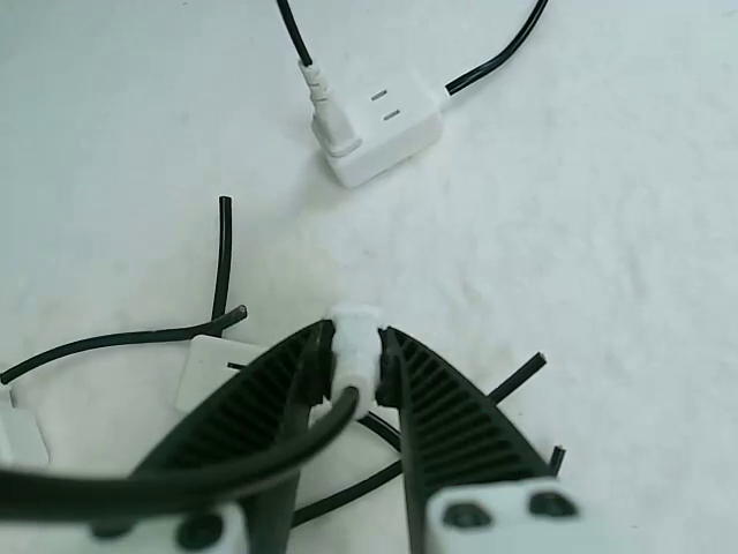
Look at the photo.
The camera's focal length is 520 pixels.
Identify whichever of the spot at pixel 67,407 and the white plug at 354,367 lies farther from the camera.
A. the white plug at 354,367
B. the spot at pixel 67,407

B. the spot at pixel 67,407

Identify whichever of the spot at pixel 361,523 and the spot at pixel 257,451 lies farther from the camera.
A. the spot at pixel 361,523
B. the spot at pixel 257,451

A. the spot at pixel 361,523

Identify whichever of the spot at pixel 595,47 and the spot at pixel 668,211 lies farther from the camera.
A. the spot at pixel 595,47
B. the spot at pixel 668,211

A. the spot at pixel 595,47

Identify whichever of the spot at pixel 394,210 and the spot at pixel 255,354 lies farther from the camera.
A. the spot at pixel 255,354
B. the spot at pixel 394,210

B. the spot at pixel 394,210

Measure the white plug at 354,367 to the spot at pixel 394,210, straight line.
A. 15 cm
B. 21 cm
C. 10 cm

C. 10 cm

